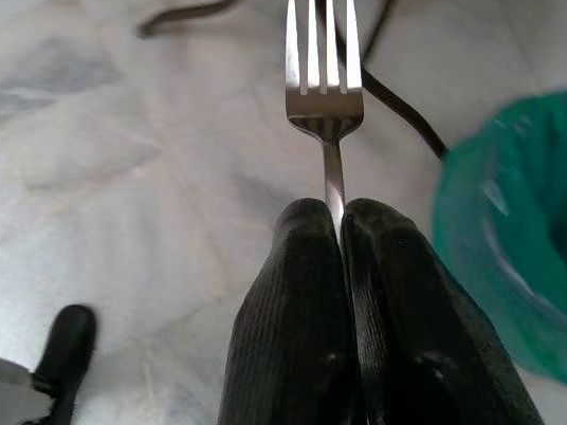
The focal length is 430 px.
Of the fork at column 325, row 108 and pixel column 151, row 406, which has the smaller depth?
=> The fork at column 325, row 108.
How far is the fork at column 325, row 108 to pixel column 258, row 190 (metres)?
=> About 0.592 m.
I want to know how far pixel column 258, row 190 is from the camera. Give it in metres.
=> About 0.709 m.
